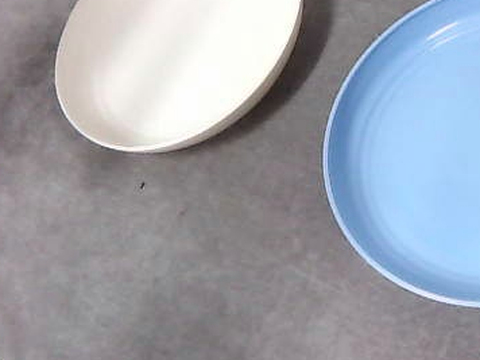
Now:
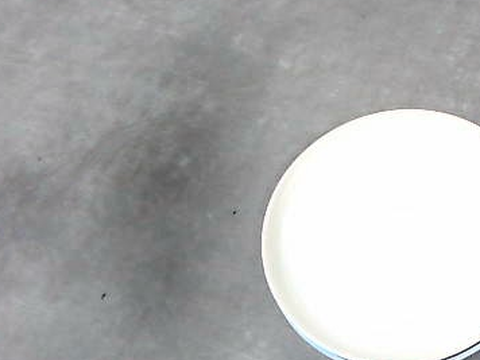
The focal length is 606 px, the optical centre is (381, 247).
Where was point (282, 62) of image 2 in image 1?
out of view
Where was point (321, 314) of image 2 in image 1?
[382, 225]
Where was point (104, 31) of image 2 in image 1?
out of view
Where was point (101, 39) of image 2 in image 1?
out of view
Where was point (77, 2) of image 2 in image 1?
out of view
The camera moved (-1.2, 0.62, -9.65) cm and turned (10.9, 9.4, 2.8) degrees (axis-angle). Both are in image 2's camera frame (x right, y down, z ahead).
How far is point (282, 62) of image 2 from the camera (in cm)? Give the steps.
Same point in image 1: out of view, so can't triangulate
Depth ≈ 58.3 cm
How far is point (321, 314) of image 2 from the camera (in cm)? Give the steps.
Same point in image 1: (382, 225)
Lens distortion: small
Corrected for the turn = (382, 225) rotated by (-10.9, -9.4, -2.8) degrees = (283, 344)
Parallax in x = 283 - 321 = -38 px
Pixels from centre = 283 - 381 = -98 px
Depth = (focal length * move right - pixels from centre * move ahead) / parallax = (606 * (-1.2) - (-98) * (-9.65)) / (-38) = (-727.2 - 945.7) / (-38) = -1672.9 / (-38) = 44.0 cm
